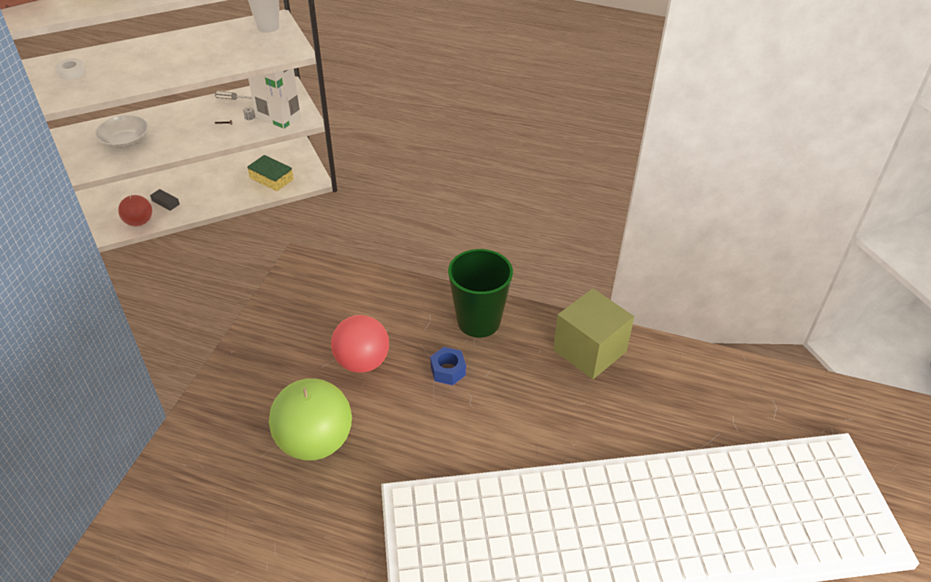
<question>Which object, the ball at [360, 343] or the spot at [332, 36], has more distance to the camera?</question>
<answer>The spot at [332, 36].</answer>
<question>Figure out whether the cup at [479, 277] or the spot at [433, 273] is nearer the camera.</question>
<answer>The cup at [479, 277].</answer>
<question>Say the depth of the block at [593, 333].</question>
<answer>About 80.7 cm.</answer>
<question>need distance the spot at [182, 232] to the nut at [449, 373]</question>
<answer>About 147.7 cm.</answer>
<question>Okay, the spot at [830, 172] versus the nut at [449, 373]: which one's closer to the camera?</question>
<answer>The nut at [449, 373].</answer>
<question>Depth of the spot at [301, 388] from the viewer?</question>
<answer>About 74.0 cm.</answer>
<question>How far is the spot at [182, 232] from me, looking through this camera?</question>
<answer>About 210.0 cm.</answer>
<question>Judging from the image, how far is the block at [593, 333] from the spot at [830, 172]?</question>
<answer>About 93.1 cm.</answer>
